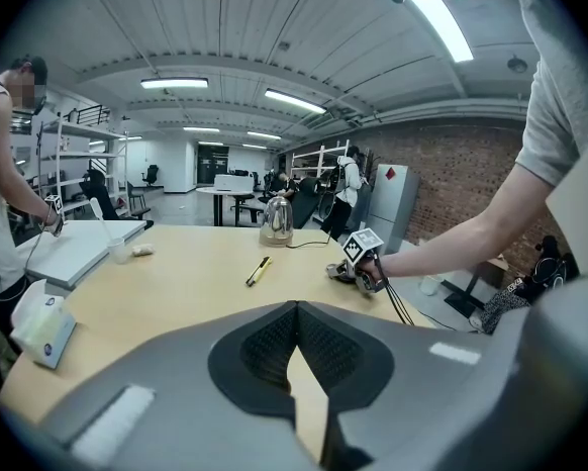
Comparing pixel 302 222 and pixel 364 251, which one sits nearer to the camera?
pixel 364 251

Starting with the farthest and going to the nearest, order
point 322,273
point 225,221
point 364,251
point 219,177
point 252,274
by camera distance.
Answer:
point 225,221 > point 219,177 > point 322,273 > point 252,274 > point 364,251

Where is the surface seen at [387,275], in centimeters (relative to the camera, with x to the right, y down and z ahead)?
(23.5, 10.3, 34.7)

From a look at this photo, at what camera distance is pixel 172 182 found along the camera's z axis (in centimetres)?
478.0

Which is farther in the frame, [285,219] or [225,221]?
[225,221]

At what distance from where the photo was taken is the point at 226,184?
90.65 inches

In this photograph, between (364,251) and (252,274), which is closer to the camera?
(364,251)

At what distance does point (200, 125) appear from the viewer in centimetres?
386.9

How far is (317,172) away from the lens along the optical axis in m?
3.646

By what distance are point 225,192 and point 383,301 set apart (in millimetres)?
2354

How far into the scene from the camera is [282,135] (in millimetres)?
4484

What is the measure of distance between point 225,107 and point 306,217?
395.8 cm

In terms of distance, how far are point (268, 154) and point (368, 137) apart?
10.932 feet

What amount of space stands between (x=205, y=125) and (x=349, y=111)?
4.416 m

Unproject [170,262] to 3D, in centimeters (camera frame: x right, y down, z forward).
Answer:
(-42.2, 9.6, 43.7)

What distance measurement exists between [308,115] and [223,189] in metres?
2.801

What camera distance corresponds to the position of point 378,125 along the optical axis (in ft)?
8.160

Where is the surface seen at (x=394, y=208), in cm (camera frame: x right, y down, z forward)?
(147.0, -38.0, 197.7)

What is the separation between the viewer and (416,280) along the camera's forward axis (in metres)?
1.851

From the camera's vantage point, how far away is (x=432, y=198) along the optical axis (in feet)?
6.152

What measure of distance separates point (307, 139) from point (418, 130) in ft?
11.211

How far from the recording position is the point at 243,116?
11.663ft

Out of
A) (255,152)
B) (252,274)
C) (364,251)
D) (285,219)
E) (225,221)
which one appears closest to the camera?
(364,251)
